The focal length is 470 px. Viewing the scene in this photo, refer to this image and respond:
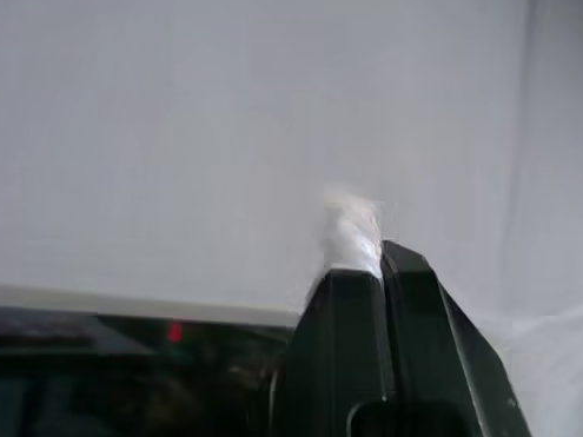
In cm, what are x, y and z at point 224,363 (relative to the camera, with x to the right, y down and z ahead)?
(-12.7, 27.6, 88.6)

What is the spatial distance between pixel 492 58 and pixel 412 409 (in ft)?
3.293

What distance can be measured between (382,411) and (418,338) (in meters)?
0.012

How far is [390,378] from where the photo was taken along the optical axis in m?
0.062

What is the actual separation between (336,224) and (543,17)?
1.151m

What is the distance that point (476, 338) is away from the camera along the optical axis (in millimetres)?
68

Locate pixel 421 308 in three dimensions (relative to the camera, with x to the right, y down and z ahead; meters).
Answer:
(0.020, 0.014, 0.071)

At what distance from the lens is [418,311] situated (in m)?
0.070

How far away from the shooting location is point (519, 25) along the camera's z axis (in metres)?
0.954

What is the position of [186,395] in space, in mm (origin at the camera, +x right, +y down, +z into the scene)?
(-199, 338, 888)

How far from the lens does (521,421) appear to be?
58mm

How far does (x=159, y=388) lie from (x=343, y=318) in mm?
903

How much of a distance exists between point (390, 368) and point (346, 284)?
0.054 ft

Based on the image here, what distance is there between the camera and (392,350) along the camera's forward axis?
0.066m

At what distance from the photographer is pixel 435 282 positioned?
0.252ft

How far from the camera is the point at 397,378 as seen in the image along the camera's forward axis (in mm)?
63

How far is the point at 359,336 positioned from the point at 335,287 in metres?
0.011

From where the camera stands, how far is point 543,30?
995mm
